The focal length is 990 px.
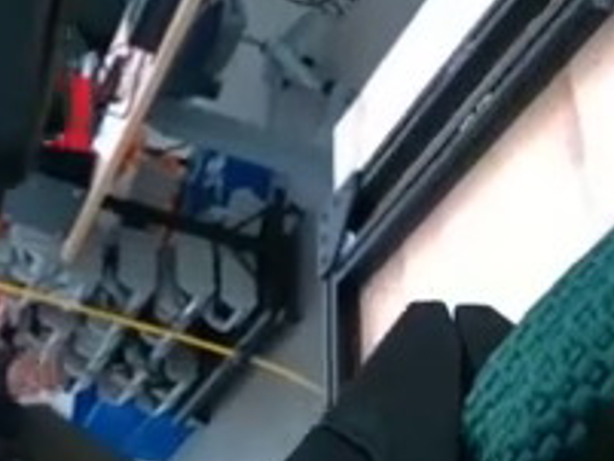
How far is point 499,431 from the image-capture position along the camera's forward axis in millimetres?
75

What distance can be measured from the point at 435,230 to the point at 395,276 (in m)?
0.051

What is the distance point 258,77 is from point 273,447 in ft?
4.535

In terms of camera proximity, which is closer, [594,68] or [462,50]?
[594,68]

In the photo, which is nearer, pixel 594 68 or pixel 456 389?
pixel 456 389

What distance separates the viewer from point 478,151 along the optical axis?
59.3 centimetres

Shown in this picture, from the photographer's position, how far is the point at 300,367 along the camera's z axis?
3089 mm

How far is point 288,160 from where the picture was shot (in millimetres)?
3134

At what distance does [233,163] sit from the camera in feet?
11.407

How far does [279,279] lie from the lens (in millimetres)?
3284

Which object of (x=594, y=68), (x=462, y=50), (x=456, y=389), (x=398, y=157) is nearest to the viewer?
(x=456, y=389)

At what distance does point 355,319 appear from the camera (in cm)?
69.8

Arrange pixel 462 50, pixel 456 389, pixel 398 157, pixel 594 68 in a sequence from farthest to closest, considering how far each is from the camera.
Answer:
pixel 398 157 → pixel 462 50 → pixel 594 68 → pixel 456 389

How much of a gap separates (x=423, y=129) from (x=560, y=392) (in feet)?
1.924

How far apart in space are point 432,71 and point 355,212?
0.114 meters

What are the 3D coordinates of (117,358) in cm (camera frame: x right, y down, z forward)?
(-65.8, 44.7, 354.5)

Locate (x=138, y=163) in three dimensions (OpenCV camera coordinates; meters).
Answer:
(-0.552, -0.226, 3.322)

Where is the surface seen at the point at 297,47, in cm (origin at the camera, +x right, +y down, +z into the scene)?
(-2.9, -69.1, 370.4)

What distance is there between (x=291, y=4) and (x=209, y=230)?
3.282 ft

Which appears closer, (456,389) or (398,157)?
(456,389)

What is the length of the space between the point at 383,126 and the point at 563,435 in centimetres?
68.3

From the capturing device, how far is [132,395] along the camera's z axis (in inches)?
145.95

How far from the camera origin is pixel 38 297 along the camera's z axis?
3.098 m
